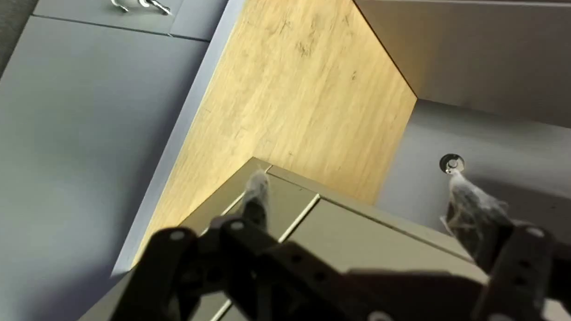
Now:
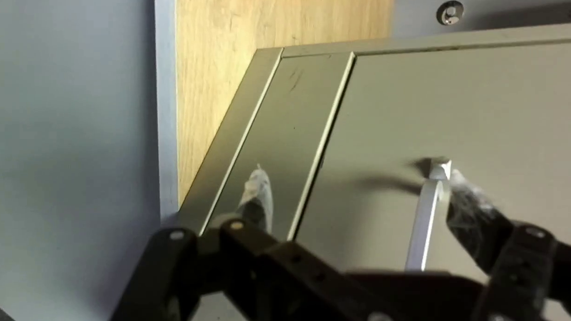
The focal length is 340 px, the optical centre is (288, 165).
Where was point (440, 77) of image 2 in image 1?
[370, 245]
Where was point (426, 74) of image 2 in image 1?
[361, 238]
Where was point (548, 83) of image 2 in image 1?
hidden
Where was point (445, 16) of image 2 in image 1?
[447, 166]
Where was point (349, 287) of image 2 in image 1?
on the gripper
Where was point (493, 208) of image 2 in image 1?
on the gripper
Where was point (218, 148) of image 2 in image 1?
hidden
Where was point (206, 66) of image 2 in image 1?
[202, 161]
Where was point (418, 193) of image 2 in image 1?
out of view
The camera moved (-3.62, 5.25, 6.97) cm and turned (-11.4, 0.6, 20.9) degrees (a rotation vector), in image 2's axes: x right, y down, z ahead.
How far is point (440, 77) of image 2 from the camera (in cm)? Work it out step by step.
Match in image 1: (370, 245)
Lens distortion: small
Corrected for the turn = (370, 245) rotated by (11.4, -0.6, -20.9) degrees = (375, 144)
Shift in y = 144 − 77 = 67 px
Pixels from centre = 144 − 165 = -21 px
Depth = (focal length × move down − pixels from centre × move ahead) / shift = (340 × 5.25 − (-21) × 6.97) / 67 = (1785 − (-146.37)) / 67 = 1931.37 / 67 = 28.8 cm
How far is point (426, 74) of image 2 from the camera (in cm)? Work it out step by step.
Match in image 1: (361, 238)
Lens distortion: small
Corrected for the turn = (361, 238) rotated by (11.4, -0.6, -20.9) degrees = (365, 141)
Shift in y = 141 − 74 = 67 px
Pixels from centre = 141 − 165 = -24 px
Depth = (focal length × move down − pixels from centre × move ahead) / shift = (340 × 5.25 − (-24) × 6.97) / 67 = (1785 − (-167.28)) / 67 = 1952.28 / 67 = 29.1 cm
